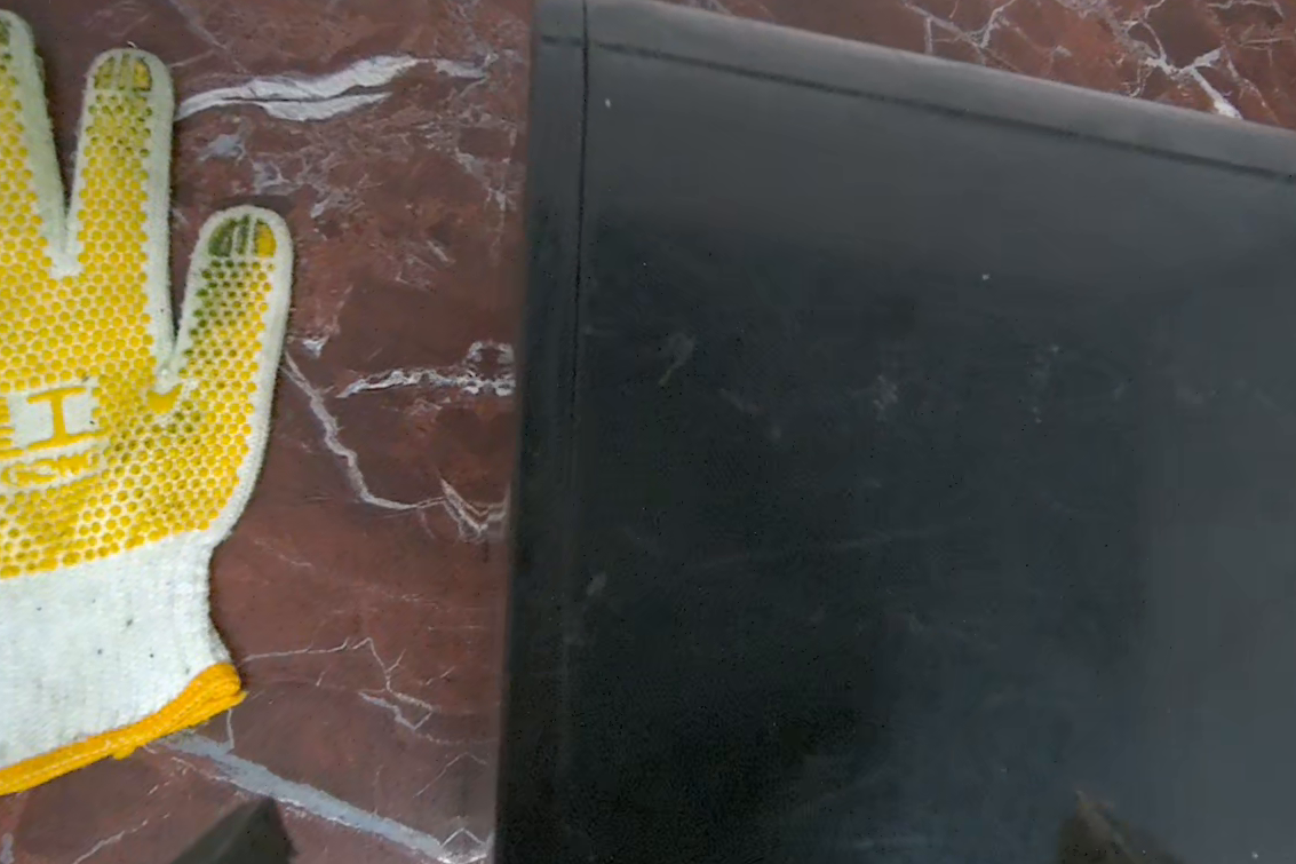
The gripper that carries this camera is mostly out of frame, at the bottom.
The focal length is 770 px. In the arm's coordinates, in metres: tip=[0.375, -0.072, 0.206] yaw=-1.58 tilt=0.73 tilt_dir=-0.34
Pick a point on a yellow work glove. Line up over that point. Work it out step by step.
Yellow work glove: at (42, 437)
Going straight down, the gripper lands at: (650, 819)
Error right in the image ≈ -0.154 m
Error up in the image ≈ 0.073 m
Image right, in the arm's axes = (cos(yaw), sin(yaw)) = (cos(-1.58), sin(-1.58)) = (-0.009, -1.000)
Image up, in the arm's axes = (-sin(yaw), cos(yaw)) = (1.000, -0.009)
Move = error right × image right + error up × image up = -0.154 × (-0.009, -1.000) + 0.073 × (1.000, -0.009) = (0.074, 0.153) m
Target = tip + move = (0.375, -0.072) + (0.074, 0.153) = (0.449, 0.081) m
Distance to move = √(0.074² + 0.153²) = 0.170 m
Already lined up (within 0.02 m)? 0.170 ≥ 0.02, so no
